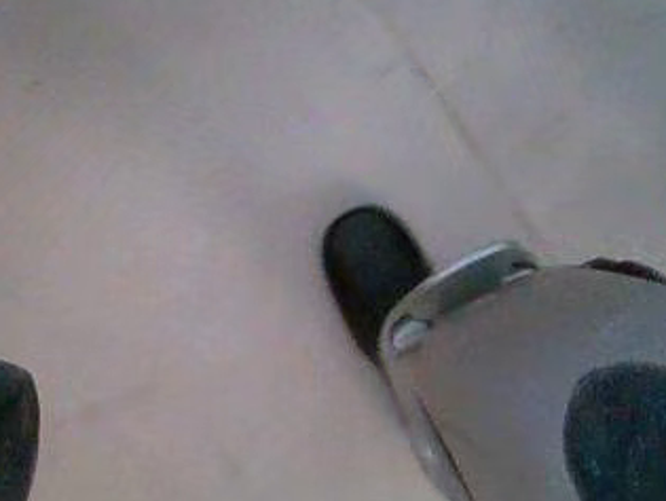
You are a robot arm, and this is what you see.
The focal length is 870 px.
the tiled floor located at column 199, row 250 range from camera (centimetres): 62
